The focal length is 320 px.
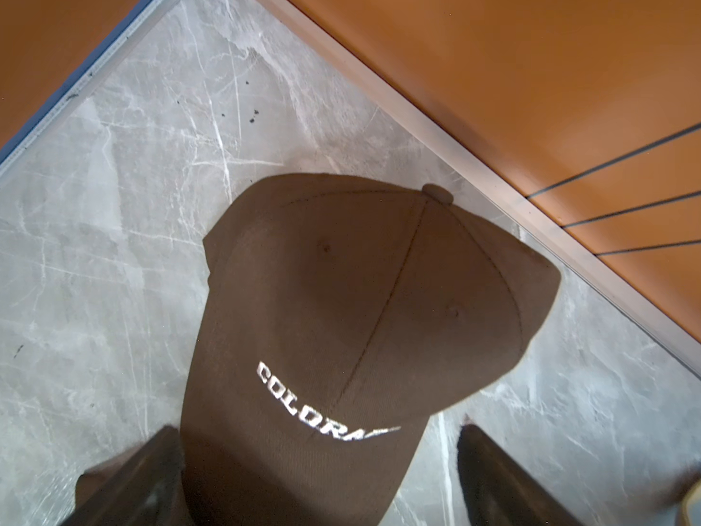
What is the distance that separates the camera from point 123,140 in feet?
0.70

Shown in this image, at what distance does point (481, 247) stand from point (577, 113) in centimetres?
11.8

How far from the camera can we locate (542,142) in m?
0.23

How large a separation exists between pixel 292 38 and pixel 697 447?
422mm

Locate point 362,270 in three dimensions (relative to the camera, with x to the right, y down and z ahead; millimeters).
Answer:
(4, 3, 134)

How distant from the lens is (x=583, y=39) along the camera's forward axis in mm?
167

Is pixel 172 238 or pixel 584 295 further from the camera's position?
pixel 584 295

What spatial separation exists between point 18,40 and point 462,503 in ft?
1.34

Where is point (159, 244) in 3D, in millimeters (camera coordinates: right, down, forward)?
(-132, -12, 210)

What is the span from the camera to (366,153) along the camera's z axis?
0.24 meters

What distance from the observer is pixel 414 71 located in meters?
0.25

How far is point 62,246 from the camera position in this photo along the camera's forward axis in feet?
0.65

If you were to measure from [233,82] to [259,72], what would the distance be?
0.02 m

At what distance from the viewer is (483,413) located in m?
0.24

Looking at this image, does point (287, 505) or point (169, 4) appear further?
point (169, 4)

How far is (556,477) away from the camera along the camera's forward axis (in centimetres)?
24.5

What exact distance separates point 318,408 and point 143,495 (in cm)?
8.2

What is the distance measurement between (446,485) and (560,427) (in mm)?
95

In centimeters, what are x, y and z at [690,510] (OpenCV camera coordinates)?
(24.1, 16.6, 25.5)

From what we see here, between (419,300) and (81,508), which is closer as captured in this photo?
(81,508)

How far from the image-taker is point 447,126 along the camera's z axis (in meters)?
0.27

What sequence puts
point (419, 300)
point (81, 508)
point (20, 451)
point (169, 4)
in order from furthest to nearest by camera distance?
point (169, 4), point (20, 451), point (419, 300), point (81, 508)

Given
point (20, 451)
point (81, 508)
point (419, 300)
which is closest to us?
point (81, 508)
